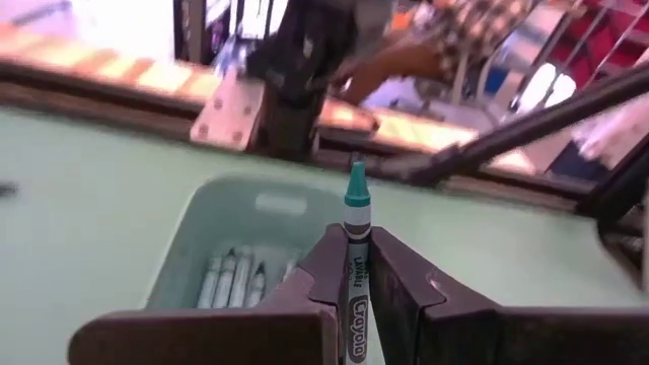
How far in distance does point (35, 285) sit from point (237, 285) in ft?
0.352

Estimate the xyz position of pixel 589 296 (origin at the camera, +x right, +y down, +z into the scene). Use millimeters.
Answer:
(246, 104, 305)

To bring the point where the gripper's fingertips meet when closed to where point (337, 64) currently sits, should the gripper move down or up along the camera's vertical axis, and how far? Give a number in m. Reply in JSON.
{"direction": "up", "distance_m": 0.112}

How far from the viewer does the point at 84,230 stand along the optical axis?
0.685ft

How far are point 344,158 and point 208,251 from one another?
0.555 feet

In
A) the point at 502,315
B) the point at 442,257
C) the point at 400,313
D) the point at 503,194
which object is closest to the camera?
the point at 502,315

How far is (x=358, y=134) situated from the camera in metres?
0.358

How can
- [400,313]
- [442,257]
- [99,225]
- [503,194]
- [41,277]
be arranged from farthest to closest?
[503,194] > [442,257] > [99,225] > [41,277] > [400,313]

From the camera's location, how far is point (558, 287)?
0.988 ft

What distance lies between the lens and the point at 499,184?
1.308ft

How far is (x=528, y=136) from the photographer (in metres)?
0.309

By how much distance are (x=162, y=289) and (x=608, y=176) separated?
0.442m

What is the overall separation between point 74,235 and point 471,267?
0.300 metres

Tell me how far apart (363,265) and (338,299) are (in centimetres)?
3.4

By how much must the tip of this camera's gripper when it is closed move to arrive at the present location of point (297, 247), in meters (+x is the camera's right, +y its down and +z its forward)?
(-0.032, 0.026, 0.131)

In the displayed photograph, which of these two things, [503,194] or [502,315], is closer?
[502,315]

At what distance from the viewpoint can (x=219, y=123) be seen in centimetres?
30.7

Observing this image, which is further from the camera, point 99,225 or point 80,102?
point 80,102

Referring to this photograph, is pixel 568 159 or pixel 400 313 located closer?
pixel 400 313

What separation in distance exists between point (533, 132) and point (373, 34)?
183mm

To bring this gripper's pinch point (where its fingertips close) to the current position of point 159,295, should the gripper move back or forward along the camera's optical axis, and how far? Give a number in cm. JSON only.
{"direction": "forward", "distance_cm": 4.1}

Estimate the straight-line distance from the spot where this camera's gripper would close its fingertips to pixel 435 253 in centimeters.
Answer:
20.1

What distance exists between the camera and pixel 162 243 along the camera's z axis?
0.219 meters

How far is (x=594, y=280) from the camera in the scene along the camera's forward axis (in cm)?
32.6

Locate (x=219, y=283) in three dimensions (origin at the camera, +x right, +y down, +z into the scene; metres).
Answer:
(-0.069, 0.062, 0.208)

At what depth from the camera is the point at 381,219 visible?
0.988 feet

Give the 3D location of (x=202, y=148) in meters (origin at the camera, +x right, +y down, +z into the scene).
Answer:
(-0.115, -0.034, 0.301)
